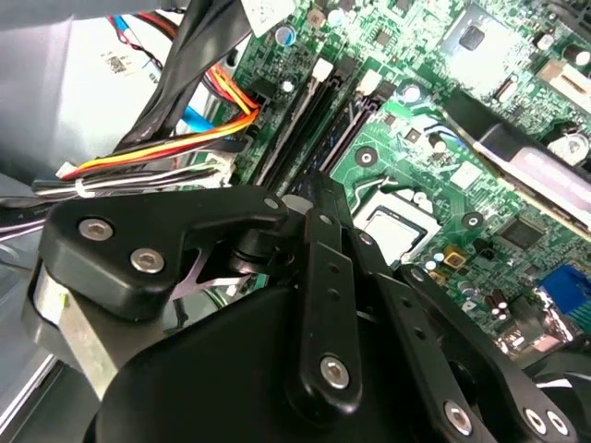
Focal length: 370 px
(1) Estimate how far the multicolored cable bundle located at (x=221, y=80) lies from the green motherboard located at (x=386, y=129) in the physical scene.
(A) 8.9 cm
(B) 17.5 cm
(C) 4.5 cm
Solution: A
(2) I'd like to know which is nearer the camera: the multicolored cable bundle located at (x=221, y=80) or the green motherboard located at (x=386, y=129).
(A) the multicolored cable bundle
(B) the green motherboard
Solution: A
